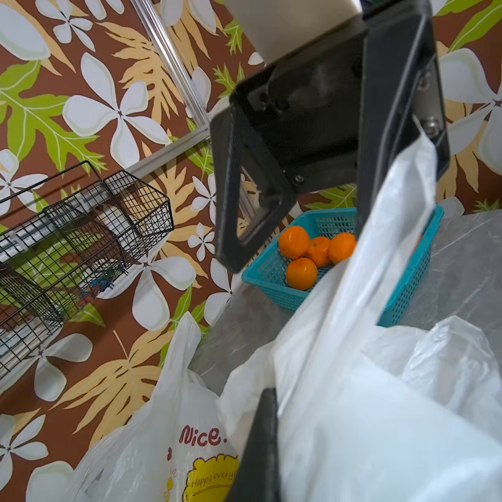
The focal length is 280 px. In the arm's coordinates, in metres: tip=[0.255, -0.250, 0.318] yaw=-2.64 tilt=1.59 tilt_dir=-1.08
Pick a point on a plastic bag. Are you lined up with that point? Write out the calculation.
Plastic bag: at (170, 457)
Where the gripper would land if lowered straight down: below the picture
Error right in the picture ≈ -0.263 m
Error up in the picture ≈ 0.165 m
Picture right, in the arm's axes = (cos(yaw), sin(yaw)) = (cos(-2.64), sin(-2.64)) = (-0.877, -0.481)
Picture up, in the arm's axes = (-sin(yaw), cos(yaw)) = (0.481, -0.877)
Move = error right · picture right + error up · picture up = -0.263 · (-0.877, -0.481) + 0.165 · (0.481, -0.877) = (0.310, -0.018) m
New position = tip + move = (0.255, -0.250) + (0.310, -0.018) = (0.565, -0.268) m
Distance to move = √(0.310² + (-0.018)²) = 0.311 m
Lined up (within 0.02 m)? 0.311 ≥ 0.02, so no
